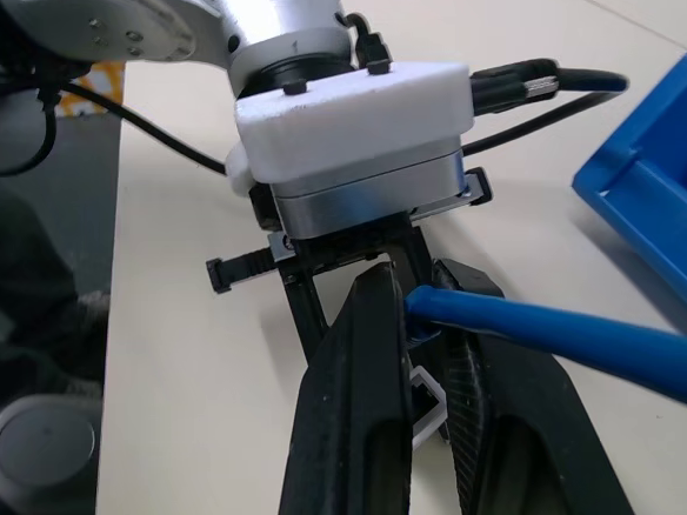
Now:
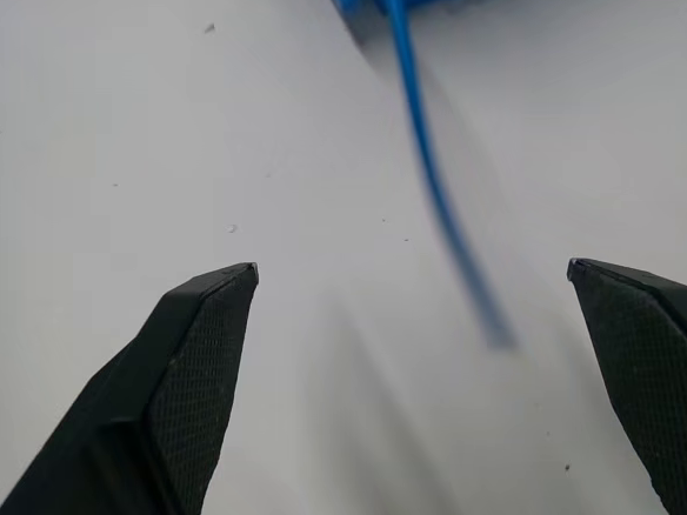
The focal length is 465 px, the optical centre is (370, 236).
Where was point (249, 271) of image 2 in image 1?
on the gripper
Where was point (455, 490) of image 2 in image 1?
out of view
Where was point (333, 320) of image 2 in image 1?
out of view
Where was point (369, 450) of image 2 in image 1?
out of view
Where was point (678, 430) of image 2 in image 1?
on the gripper
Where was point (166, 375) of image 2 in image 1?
on the gripper
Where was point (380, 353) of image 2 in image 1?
out of view
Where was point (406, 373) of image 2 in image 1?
out of view
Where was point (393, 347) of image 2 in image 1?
out of view
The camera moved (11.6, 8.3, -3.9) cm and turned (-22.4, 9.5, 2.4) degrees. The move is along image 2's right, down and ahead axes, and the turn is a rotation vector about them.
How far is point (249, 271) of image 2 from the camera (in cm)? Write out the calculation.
Same point in image 1: it moves with the camera, so can't triangulate
Depth by eye ~ 10.0 cm
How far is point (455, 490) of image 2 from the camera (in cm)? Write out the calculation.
Same point in image 1: out of view, so can't triangulate
Depth by eye ~ 15.9 cm
